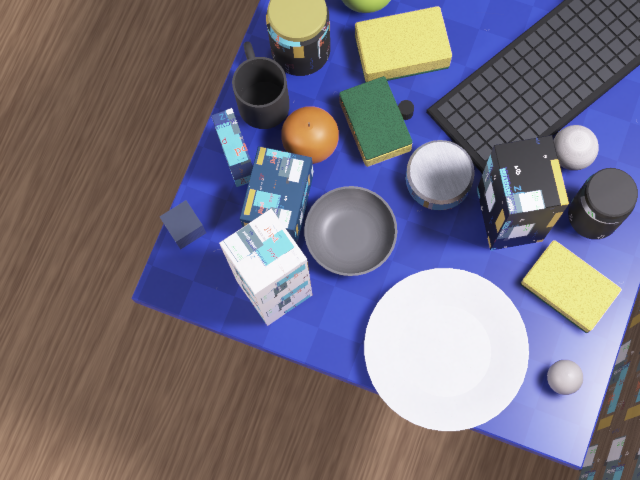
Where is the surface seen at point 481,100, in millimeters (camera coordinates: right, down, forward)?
(209, -180, 1407)

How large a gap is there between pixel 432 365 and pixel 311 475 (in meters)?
0.81

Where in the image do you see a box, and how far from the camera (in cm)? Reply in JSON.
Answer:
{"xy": [279, 188], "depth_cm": 132.6}

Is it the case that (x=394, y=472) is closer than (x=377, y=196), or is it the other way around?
(x=377, y=196)

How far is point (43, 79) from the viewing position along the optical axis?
90.04 inches

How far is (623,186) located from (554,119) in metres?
0.16

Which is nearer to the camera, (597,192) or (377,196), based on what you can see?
(597,192)

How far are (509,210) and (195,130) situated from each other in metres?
1.16

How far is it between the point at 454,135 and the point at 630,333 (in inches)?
32.54

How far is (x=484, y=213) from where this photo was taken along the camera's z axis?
1.37 metres

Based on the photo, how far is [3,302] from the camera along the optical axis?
2169 millimetres

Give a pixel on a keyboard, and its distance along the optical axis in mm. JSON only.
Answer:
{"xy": [543, 77], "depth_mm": 1416}

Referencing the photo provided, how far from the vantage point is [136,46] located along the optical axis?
2.30 metres

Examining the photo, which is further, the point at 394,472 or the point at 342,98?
the point at 394,472

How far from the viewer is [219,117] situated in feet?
4.38

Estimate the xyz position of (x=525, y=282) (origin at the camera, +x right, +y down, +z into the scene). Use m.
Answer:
(0.253, 0.052, 1.339)

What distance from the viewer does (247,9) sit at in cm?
231.6

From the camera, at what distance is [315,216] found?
137.3 cm

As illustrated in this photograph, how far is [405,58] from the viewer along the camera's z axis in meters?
1.40
